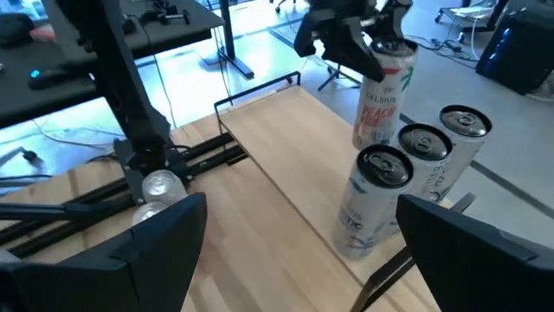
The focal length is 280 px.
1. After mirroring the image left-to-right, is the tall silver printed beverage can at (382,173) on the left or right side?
left
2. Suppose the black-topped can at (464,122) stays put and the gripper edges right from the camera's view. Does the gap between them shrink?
yes
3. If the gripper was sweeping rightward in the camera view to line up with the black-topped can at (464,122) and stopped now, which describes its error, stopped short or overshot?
stopped short
